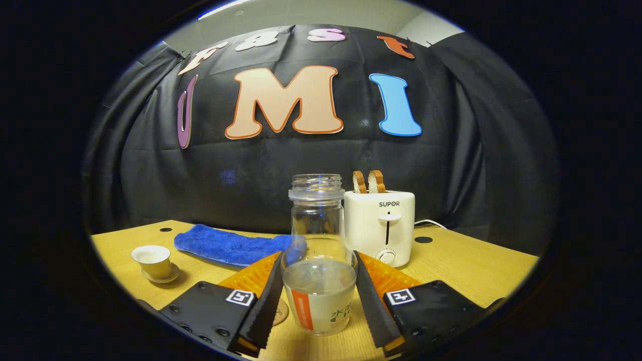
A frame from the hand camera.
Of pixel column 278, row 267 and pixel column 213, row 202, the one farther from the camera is pixel column 213, row 202.
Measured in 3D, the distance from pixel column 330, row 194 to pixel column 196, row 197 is 64.6 cm.
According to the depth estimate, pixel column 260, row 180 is 48.6 cm from the camera.
